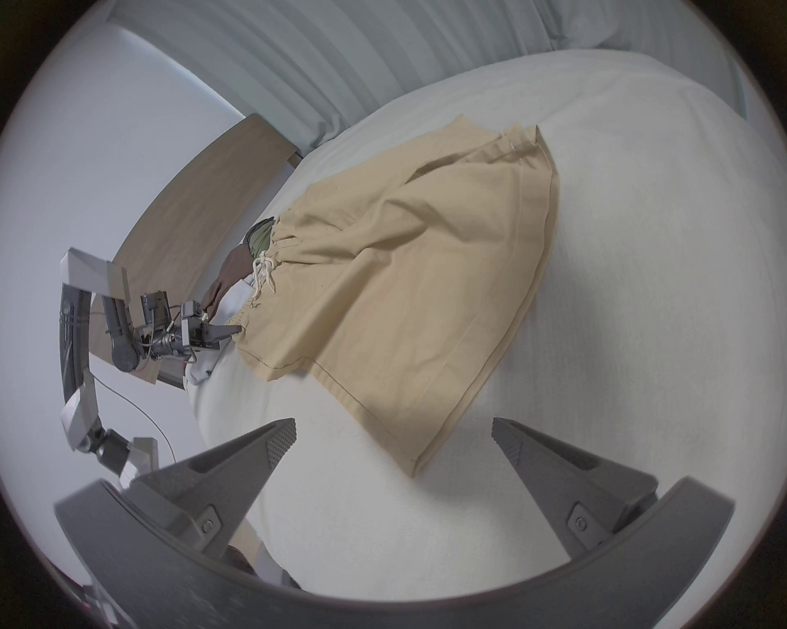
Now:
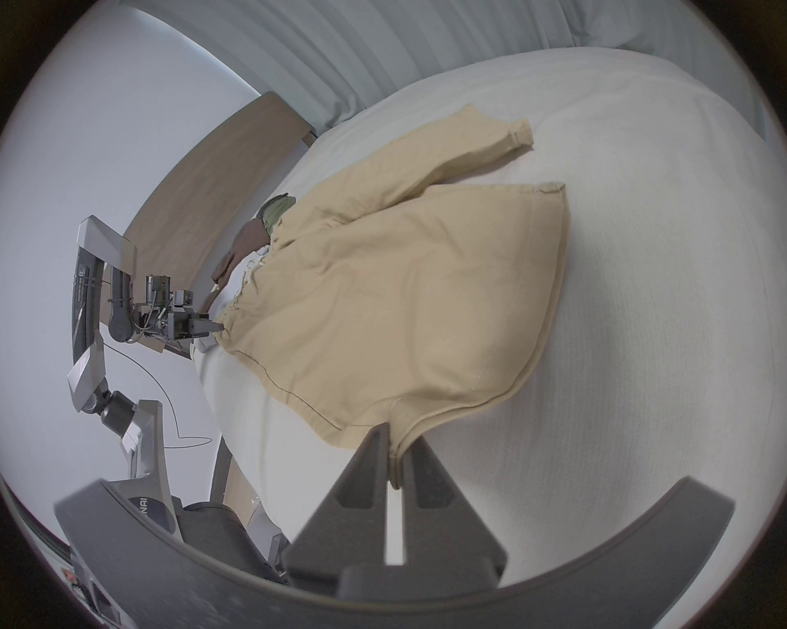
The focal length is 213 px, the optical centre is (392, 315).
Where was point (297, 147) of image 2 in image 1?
[283, 169]
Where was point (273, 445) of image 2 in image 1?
[271, 488]
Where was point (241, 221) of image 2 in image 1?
[229, 246]
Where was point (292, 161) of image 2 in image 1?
[277, 183]
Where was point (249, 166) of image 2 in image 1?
[235, 190]
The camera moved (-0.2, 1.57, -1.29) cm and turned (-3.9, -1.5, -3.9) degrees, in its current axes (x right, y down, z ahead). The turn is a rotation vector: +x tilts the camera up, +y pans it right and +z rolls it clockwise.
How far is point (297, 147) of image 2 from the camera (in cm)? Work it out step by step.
Match in image 1: (283, 169)
Lens distortion: too large to triangulate
Estimated depth ≈ 102.2 cm
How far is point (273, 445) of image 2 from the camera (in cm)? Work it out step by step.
Match in image 1: (271, 488)
Lens distortion: too large to triangulate
Estimated depth ≈ 18.5 cm
